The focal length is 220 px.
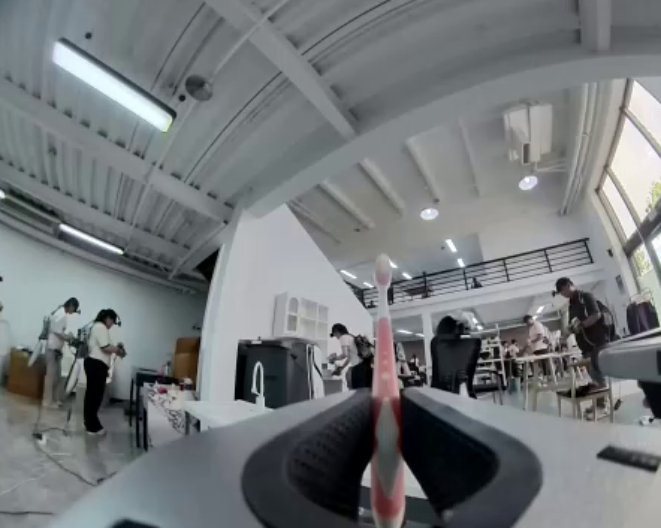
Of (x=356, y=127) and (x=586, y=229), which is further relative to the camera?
(x=586, y=229)

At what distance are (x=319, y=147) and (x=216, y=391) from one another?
2.229m

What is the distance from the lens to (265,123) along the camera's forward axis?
174.4cm

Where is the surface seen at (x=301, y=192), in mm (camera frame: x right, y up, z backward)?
(-284, 671, -2122)

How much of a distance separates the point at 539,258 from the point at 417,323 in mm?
4351

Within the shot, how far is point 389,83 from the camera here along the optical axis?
4.381ft

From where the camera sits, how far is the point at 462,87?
107.4 cm

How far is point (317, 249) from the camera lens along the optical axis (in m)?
4.590

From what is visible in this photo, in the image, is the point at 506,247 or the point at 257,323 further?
the point at 506,247

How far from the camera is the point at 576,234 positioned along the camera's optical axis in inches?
164.26

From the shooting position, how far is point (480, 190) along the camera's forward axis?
6.157m

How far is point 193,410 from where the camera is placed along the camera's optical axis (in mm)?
1270

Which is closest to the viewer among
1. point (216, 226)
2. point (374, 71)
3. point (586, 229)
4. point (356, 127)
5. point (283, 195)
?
point (374, 71)

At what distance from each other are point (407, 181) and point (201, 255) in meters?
6.000

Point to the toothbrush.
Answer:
(385, 395)

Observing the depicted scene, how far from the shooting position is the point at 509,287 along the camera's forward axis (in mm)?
5057

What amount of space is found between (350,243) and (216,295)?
715.1 centimetres

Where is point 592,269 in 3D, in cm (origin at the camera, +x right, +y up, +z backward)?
(698.3, -0.8, -355.2)
